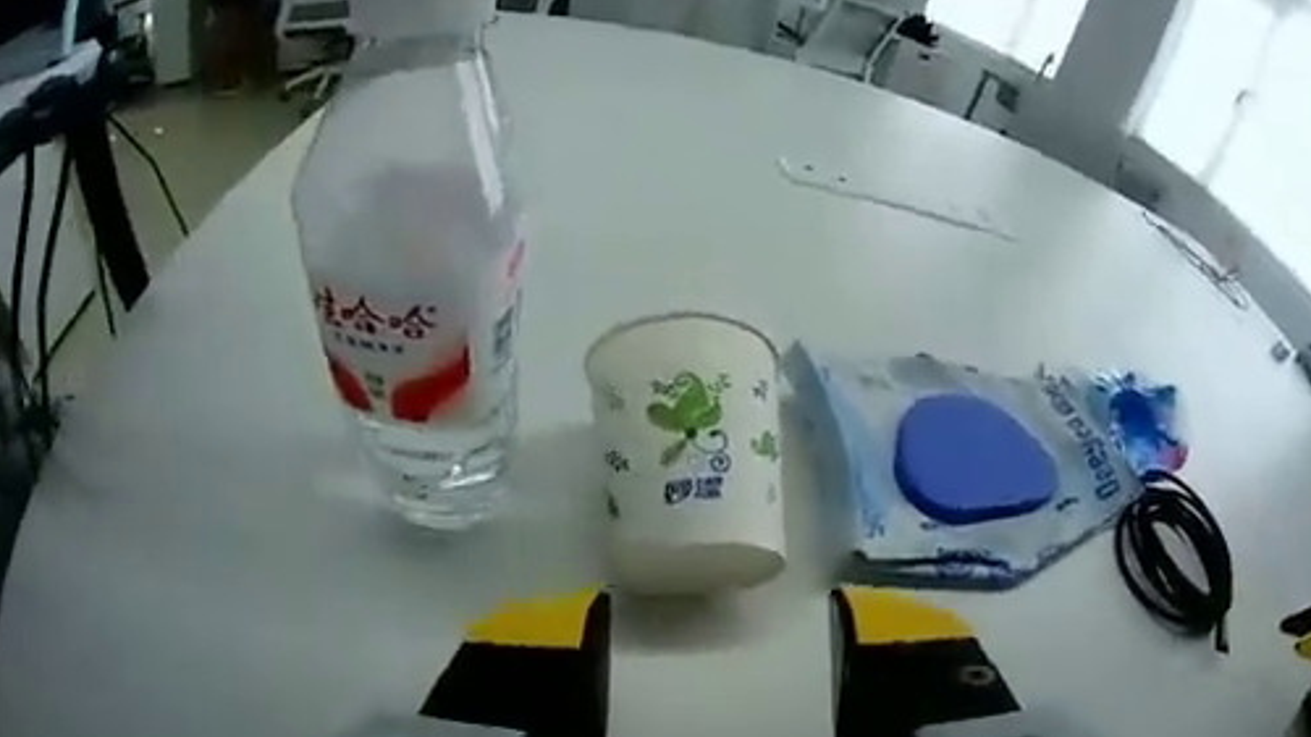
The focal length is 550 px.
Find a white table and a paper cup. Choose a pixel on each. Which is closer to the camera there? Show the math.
White table: at (732, 174), depth ≈ 44.8 cm
Paper cup: at (688, 452), depth ≈ 15.4 cm
Depths: 15.4 < 44.8
Closer: paper cup
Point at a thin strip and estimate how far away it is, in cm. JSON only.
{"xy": [890, 198], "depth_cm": 51.2}
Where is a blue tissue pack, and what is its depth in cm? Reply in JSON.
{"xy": [1139, 415], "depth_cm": 32.8}
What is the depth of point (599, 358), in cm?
17.8
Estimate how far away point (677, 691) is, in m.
0.15
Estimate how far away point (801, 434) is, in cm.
25.0
